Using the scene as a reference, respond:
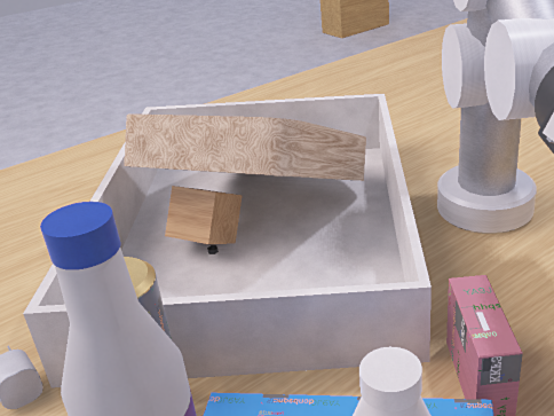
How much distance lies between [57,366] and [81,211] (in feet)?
0.88

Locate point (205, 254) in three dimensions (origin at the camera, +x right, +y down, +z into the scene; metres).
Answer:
(-0.071, 0.047, 0.682)

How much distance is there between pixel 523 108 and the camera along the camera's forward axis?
1.622 feet

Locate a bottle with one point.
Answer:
[118,359]

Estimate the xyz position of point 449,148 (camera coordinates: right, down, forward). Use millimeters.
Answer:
(224, -78, 842)

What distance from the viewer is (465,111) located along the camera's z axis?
2.091ft

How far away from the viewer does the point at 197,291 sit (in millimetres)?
630

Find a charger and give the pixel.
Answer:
(14,378)

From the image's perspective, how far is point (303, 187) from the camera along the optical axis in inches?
30.86

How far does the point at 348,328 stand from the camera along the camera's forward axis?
19.86 inches

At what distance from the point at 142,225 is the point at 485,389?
43.4 cm

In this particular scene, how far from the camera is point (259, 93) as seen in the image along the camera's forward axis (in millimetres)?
1077

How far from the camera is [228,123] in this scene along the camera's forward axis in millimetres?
589

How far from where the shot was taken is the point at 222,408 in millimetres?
452
